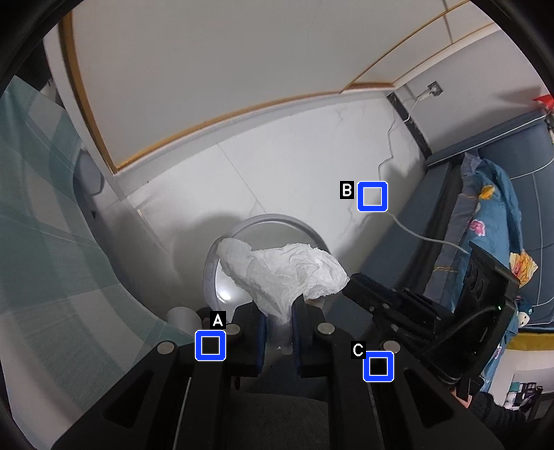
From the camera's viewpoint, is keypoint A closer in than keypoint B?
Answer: yes
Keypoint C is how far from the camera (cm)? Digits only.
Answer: 6.0
